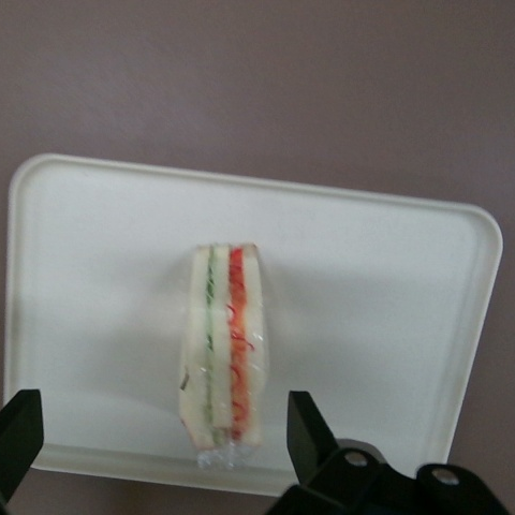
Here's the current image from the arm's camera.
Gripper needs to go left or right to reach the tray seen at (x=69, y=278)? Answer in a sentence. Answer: To line up with the tray seen at (x=69, y=278), the gripper must shift left.
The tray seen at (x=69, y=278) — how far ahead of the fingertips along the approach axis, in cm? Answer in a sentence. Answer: The tray seen at (x=69, y=278) lies ahead of the gripper tips, along the gripper axis, by 17.6 cm.
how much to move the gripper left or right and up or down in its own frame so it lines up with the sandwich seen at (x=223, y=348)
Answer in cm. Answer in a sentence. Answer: To center the sandwich seen at (x=223, y=348) on the tool axis, the gripper moves 2.9 cm right and 2.2 cm down.
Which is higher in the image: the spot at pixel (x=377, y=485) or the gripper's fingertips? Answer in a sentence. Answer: The gripper's fingertips are higher in the image.
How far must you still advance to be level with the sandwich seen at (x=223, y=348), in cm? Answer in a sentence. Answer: Along the gripper's pointing direction, the sandwich seen at (x=223, y=348) lies ahead of the fingertips by 10.8 cm.
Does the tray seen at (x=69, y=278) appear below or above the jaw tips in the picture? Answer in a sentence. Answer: In the picture, the tray seen at (x=69, y=278) is above the jaw tips.
